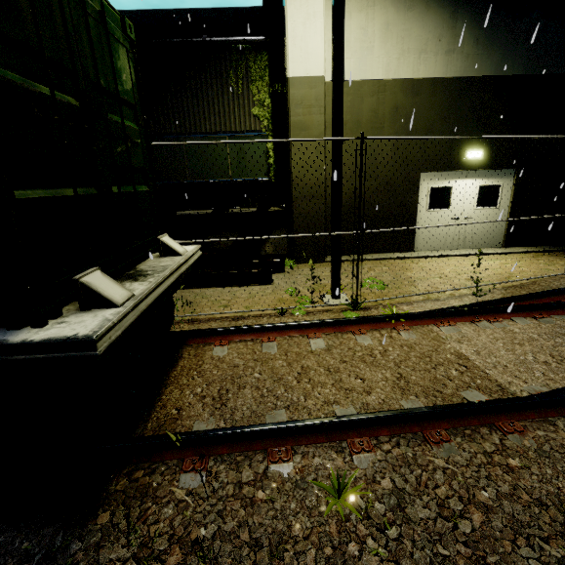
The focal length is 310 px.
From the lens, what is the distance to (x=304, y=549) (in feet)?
6.91

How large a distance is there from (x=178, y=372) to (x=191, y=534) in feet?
6.79

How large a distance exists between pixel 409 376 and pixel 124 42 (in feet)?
16.7

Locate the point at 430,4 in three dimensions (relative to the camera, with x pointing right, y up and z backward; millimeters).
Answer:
(3920, 7341, -8155)

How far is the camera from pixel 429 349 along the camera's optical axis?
4.32 metres

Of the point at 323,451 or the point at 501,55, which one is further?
the point at 501,55

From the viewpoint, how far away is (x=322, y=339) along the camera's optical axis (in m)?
4.66

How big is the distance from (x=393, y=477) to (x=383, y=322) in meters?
2.70

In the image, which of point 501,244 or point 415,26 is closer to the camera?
point 415,26

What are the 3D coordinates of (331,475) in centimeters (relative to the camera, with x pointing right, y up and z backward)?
(40, -158, -255)

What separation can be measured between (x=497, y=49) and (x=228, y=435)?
38.1 feet

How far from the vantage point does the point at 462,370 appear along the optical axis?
3.83m

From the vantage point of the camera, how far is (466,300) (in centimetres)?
608

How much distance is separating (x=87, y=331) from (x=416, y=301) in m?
5.84

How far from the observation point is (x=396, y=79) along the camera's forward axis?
8.68 m

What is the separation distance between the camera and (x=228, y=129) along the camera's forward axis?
34.5ft

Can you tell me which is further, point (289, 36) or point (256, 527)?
point (289, 36)

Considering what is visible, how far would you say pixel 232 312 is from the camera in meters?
5.94

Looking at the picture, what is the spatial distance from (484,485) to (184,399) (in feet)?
9.53

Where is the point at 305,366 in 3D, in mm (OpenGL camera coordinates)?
(305, -1093, -4059)

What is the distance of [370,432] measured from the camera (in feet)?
9.45

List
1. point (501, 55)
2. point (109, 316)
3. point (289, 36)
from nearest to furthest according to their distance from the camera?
point (109, 316), point (289, 36), point (501, 55)

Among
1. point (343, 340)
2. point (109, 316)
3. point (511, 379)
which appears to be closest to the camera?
point (109, 316)
